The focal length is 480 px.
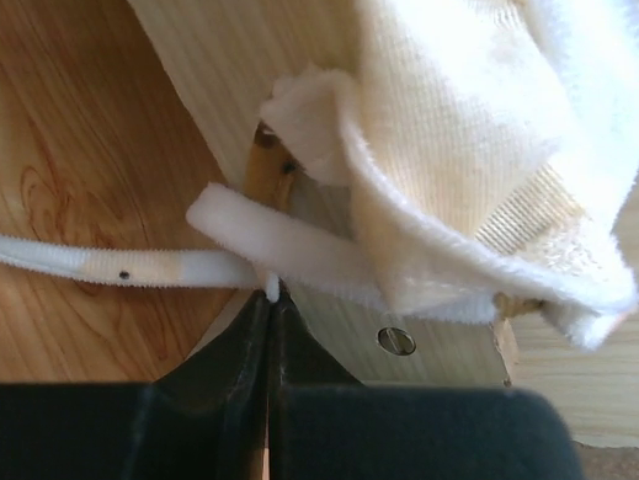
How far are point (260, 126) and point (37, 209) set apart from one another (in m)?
0.10

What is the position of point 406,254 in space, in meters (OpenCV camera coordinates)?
(0.011, 0.002, 0.063)

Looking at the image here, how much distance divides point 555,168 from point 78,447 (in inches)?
2.44

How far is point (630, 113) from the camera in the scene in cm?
7.2

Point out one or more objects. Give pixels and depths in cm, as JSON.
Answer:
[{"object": "thin white strap", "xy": [88, 265], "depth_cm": 13.4}]

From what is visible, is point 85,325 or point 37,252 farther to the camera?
point 85,325

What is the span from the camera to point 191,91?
3.64 inches

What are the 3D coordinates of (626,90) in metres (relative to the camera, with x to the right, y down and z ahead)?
(0.044, -0.021, 0.070)

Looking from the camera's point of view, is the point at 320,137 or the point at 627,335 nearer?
the point at 320,137

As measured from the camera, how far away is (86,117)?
165mm

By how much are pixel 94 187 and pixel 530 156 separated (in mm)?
147

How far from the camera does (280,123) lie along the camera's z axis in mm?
73

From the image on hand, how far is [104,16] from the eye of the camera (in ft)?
0.58

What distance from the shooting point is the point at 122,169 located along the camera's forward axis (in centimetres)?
17.5

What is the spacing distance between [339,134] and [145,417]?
4.2 centimetres

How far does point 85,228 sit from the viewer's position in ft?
0.52

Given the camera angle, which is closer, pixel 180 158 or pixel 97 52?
pixel 97 52

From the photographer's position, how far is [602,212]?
0.07 m
